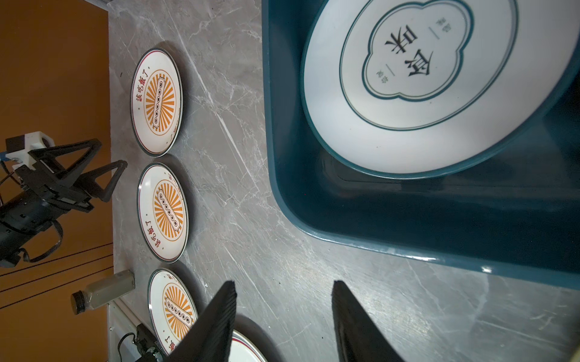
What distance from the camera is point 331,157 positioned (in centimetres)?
21.4

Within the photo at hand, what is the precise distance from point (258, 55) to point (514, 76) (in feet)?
0.80

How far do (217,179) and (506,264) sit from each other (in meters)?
0.31

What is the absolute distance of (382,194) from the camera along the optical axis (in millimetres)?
192

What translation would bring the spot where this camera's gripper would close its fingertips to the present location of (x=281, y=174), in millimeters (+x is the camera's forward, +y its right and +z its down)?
(84, -1, -51)

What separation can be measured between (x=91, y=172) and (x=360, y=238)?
0.50 metres

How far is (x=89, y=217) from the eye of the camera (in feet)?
1.78

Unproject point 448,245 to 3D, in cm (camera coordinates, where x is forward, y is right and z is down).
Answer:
(12.4, 10.1, 4.0)

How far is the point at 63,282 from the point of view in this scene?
1.769 feet

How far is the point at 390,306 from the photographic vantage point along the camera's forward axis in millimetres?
203

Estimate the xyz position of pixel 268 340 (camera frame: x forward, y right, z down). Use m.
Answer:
(0.290, -0.022, 0.221)

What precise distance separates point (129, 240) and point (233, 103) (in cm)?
45.7

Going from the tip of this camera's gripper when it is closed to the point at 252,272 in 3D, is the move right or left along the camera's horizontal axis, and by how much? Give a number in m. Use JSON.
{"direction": "left", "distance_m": 0.043}

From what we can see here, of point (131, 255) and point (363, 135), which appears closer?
point (363, 135)

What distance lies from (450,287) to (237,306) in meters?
0.28

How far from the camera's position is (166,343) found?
1.407 feet

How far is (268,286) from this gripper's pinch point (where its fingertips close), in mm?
212

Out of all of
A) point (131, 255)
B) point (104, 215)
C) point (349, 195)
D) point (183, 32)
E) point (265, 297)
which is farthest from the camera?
point (104, 215)

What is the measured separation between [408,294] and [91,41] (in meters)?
0.78

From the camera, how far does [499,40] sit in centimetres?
13.9

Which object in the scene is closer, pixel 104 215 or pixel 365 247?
pixel 365 247

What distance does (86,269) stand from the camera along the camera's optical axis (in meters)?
0.57

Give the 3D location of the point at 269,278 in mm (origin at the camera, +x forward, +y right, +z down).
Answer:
(281, -19, 134)

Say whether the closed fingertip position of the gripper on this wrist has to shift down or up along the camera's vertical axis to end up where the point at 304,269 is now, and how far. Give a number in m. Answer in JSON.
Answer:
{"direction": "down", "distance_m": 0.058}

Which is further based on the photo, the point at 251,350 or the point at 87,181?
the point at 87,181

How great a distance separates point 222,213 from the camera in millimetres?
323

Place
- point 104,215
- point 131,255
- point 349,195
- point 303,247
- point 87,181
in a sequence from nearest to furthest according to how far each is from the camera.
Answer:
point 349,195, point 303,247, point 87,181, point 131,255, point 104,215
